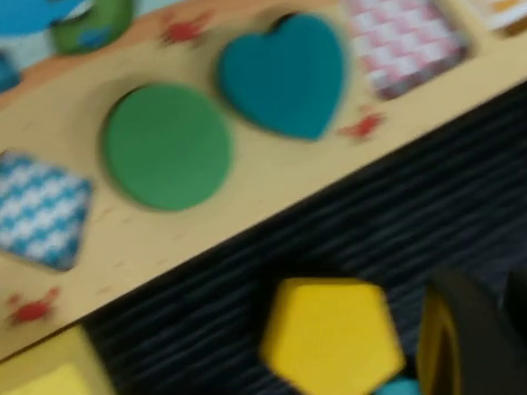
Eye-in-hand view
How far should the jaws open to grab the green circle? ~3.2 cm
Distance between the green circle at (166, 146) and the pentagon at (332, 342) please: ~6.6 cm
